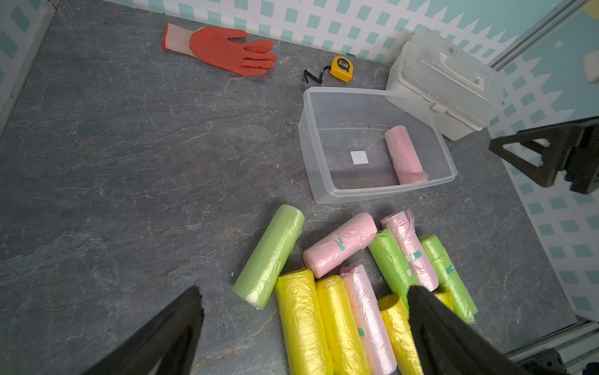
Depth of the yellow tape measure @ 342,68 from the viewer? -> roughly 531 millimetres
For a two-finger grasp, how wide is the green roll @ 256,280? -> roughly 48 millimetres
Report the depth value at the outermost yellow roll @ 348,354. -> roughly 289 millimetres
